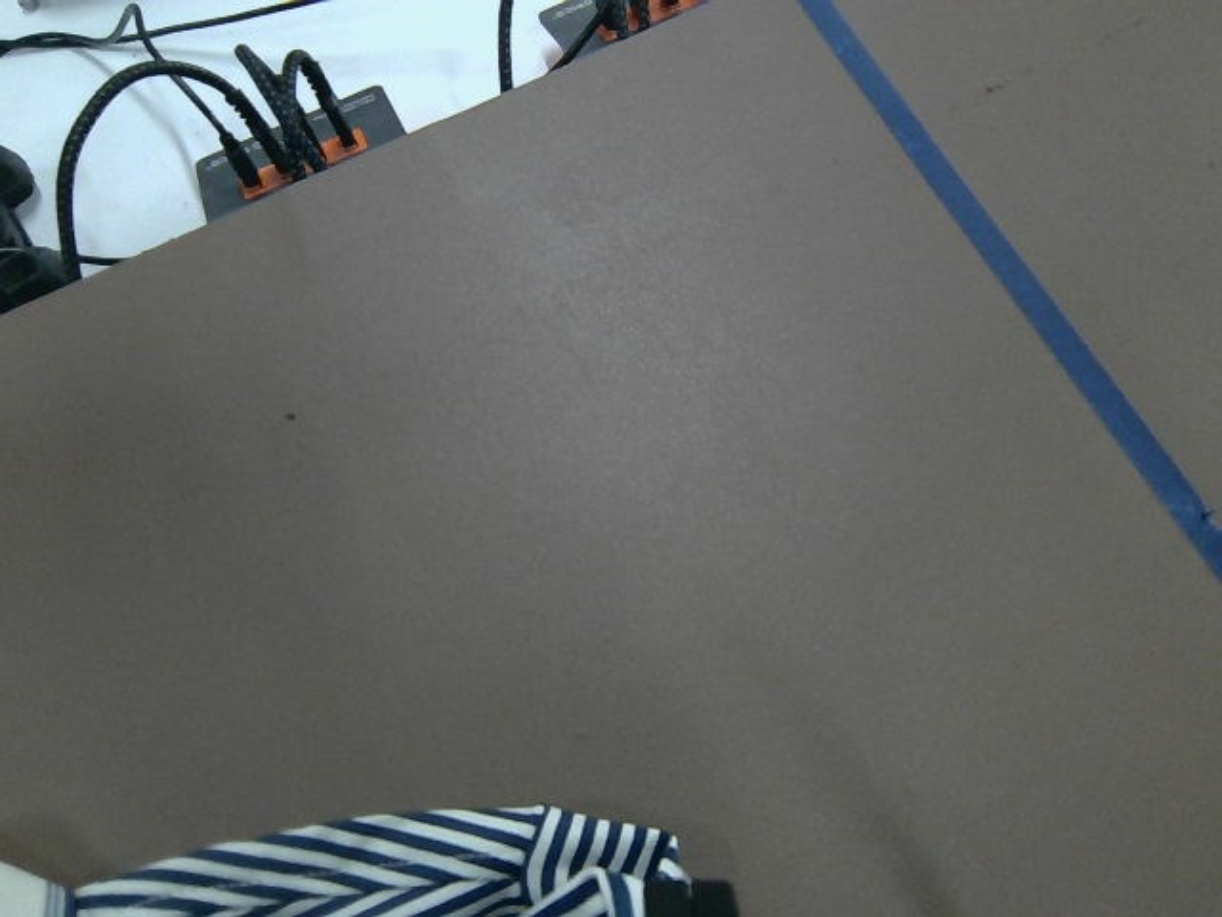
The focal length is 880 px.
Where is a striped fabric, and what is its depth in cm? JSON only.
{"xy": [541, 860], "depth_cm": 21.2}
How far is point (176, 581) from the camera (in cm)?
25.2
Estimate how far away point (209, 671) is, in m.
0.243
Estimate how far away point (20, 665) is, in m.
0.245
